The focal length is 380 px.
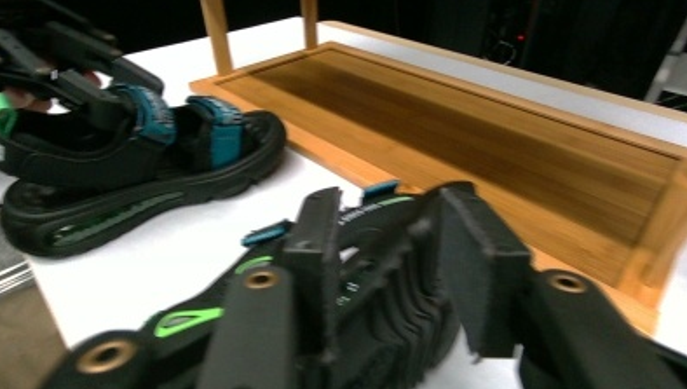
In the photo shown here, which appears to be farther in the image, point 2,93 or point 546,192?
point 546,192

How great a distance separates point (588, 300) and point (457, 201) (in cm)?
3.9

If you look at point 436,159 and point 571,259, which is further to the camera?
point 436,159

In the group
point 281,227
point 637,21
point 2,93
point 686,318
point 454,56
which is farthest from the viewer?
point 637,21

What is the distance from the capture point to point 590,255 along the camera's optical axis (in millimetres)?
226

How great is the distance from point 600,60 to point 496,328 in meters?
2.55

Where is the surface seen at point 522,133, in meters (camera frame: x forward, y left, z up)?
(0.343, -0.165, 0.056)

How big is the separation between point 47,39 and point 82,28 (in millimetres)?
24

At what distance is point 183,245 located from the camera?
24.8cm

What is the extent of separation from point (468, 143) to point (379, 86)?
0.15m

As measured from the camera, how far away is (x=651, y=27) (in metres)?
1.83

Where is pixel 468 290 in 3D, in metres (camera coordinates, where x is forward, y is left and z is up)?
(0.083, -0.028, -0.021)

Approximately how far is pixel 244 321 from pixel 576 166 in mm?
320

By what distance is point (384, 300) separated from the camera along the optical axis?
0.12m

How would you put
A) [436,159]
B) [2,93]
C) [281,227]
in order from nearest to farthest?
[281,227] → [2,93] → [436,159]

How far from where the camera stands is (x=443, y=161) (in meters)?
0.31

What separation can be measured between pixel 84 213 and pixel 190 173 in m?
0.07

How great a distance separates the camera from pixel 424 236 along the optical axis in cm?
12.6

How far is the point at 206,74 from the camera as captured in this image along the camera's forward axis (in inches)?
19.03

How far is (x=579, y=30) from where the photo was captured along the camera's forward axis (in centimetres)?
204.7

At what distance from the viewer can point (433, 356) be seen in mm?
164

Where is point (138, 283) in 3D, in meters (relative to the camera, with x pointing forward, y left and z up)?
(0.224, 0.120, -0.052)
